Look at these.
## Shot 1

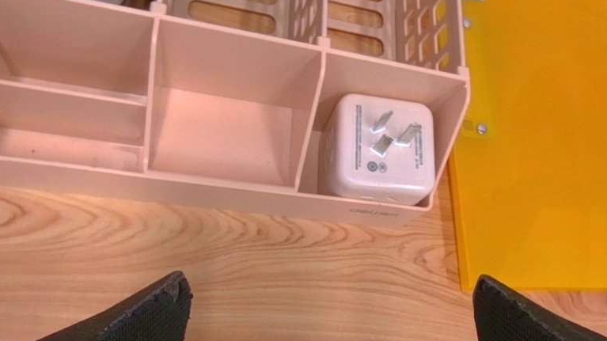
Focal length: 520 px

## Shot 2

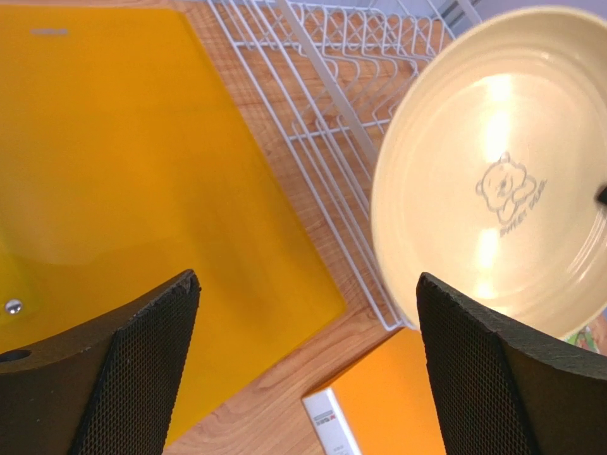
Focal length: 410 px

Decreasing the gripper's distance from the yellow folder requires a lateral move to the left.
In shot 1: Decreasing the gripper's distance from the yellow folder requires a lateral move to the right.
